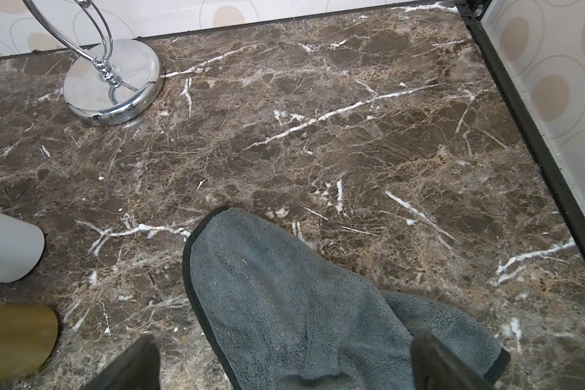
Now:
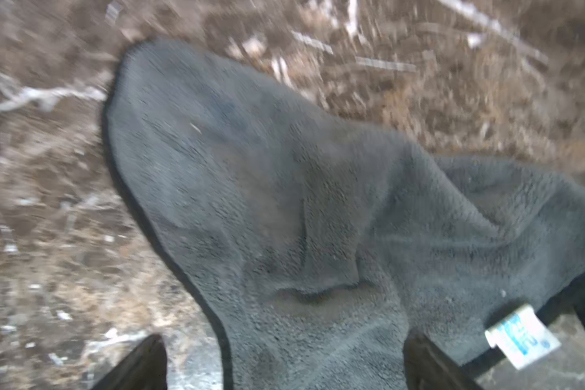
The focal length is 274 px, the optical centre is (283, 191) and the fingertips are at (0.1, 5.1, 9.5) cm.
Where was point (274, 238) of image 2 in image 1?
[287, 338]
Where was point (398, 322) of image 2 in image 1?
out of view
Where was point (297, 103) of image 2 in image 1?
[306, 252]
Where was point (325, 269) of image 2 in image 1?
[318, 362]
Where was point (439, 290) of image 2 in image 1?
[394, 386]
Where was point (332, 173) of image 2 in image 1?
[324, 299]
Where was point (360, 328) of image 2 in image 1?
out of view
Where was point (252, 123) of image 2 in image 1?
[278, 260]
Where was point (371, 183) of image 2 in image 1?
[346, 307]
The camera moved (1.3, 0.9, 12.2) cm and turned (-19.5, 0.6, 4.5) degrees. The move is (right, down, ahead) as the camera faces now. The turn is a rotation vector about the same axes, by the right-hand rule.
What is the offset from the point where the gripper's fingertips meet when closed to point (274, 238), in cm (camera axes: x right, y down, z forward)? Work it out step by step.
Match in image 1: (287, 338)
Lens distortion: small
Corrected for the turn = (287, 338) rotated by (19.5, -0.6, -4.5) degrees = (291, 233)
Disparity in x = 291 - 274 = 17 px
Pixels from centre = 291 - 283 = 8 px
Depth = (focal length * move right - pixels from centre * move ahead) / disparity = (274 * 1.3 - 8 * 12.2) / 17 = (356.2 - 97.6) / 17 = 258.6 / 17 = 15.2 cm
Right of the camera ~ -0.5 cm
Down from the camera ~ 2.4 cm
From the fingertips = (right, down, depth) - fingertips = (-0.5, 2.4, 15.2) - (0.1, 5.1, 9.5) = (-0.6, -2.7, 5.7) cm
Between the fingers? no
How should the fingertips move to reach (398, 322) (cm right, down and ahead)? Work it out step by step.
Match in image 1: out of view, so can't triangulate
Estimated depth ~ 14.7 cm
Right of the camera ~ 6.1 cm
Down from the camera ~ 6.6 cm
From the fingertips = (right, down, depth) - fingertips = (6.1, 6.6, 14.7) - (0.1, 5.1, 9.5) = (6.0, 1.5, 5.2) cm
Between the fingers? no
